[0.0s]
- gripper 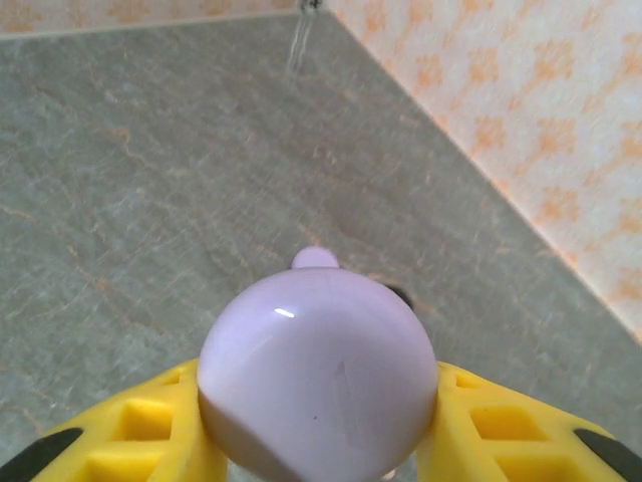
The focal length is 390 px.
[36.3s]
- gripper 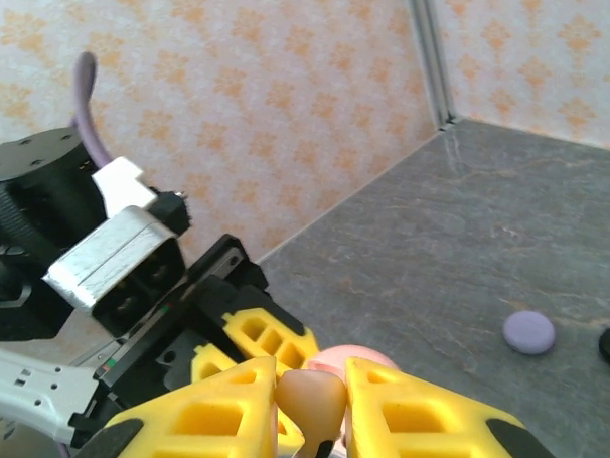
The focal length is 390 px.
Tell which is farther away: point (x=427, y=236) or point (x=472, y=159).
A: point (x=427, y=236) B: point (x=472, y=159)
B
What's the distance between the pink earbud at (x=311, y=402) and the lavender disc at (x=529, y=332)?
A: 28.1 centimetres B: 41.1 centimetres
B
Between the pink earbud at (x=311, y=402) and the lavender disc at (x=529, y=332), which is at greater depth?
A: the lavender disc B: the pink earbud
A
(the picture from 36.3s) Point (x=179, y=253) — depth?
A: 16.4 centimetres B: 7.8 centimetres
A
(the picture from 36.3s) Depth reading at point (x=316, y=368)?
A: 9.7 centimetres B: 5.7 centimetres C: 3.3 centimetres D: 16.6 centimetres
D
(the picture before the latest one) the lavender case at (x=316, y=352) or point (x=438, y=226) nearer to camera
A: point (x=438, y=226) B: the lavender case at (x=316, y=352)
B
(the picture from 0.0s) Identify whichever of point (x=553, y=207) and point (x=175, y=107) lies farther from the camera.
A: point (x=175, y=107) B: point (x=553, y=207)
B
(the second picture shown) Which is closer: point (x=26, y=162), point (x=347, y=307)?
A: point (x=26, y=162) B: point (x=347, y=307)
A
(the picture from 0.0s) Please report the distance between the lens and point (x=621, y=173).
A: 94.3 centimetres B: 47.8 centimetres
B
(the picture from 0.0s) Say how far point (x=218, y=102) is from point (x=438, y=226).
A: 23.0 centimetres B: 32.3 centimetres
B
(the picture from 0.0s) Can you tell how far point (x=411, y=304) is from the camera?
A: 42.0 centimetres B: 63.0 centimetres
A
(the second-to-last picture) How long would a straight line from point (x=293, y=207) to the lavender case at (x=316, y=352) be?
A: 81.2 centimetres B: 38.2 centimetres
B
